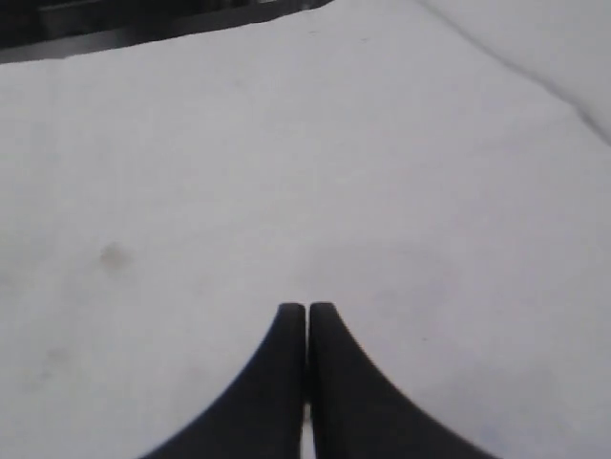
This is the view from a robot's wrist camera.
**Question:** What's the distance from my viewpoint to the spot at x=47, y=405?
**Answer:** 21.7 cm

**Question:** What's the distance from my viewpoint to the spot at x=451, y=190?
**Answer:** 32.4 cm

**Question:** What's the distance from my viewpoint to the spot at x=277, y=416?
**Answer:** 7.0 cm

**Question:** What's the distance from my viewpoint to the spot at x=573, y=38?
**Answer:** 38.3 cm

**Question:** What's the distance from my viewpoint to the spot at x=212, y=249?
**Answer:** 28.7 cm

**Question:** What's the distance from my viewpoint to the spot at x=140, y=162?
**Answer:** 34.9 cm

